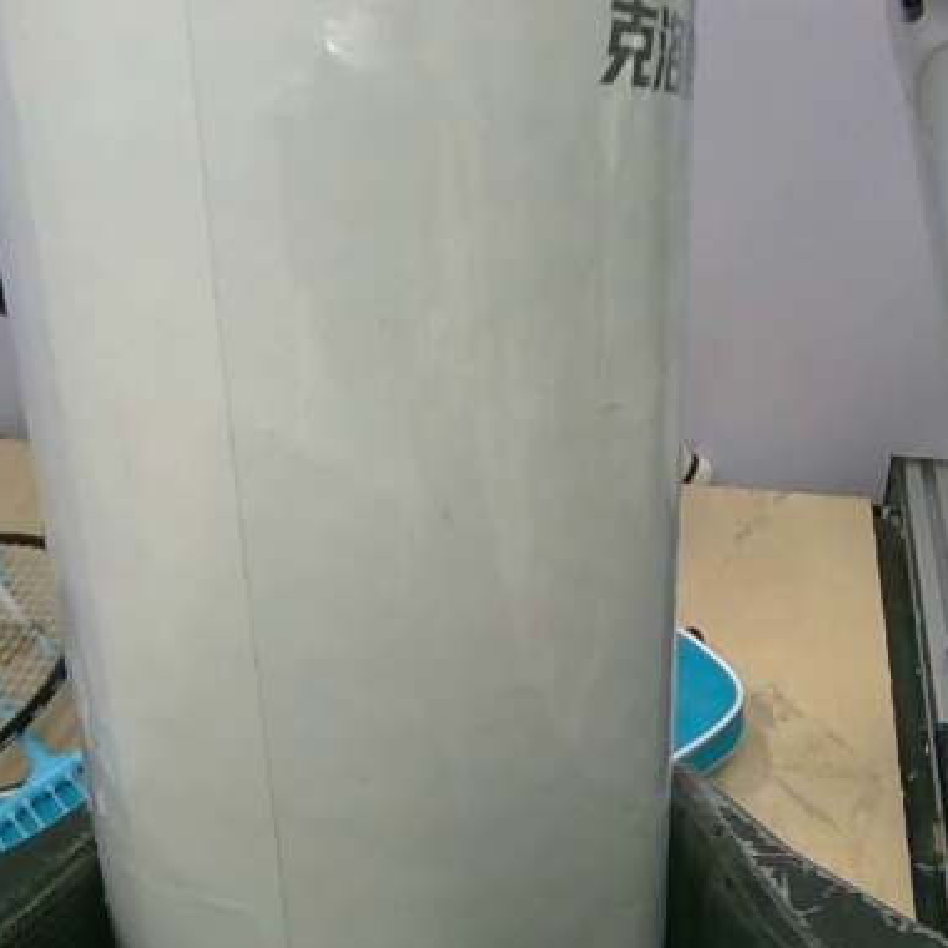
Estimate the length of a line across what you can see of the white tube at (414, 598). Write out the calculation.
Real span ≈ 5.0 cm
Endpoints: (66, 598), (672, 598)
Span in the image = 672 − 66 = 606 px
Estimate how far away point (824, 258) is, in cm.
65.9
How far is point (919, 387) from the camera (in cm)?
69.4
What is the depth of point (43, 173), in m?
0.073
